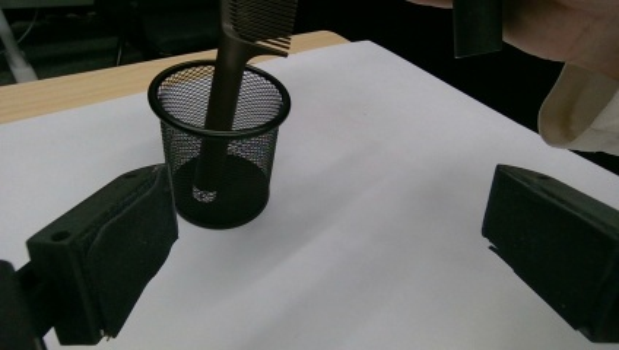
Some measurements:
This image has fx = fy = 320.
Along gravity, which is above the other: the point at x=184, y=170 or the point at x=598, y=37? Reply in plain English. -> It's the point at x=598, y=37.
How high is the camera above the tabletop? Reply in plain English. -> It's 21.6 cm up.
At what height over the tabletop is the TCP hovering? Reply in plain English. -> The drop is 13.9 cm.
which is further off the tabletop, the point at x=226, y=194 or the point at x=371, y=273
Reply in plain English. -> The point at x=226, y=194 is higher.
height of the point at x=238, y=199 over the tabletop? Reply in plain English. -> It's 3.1 cm up.
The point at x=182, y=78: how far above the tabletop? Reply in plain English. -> It's 9.1 cm up.
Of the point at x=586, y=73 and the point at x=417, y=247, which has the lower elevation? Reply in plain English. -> The point at x=417, y=247 is lower.
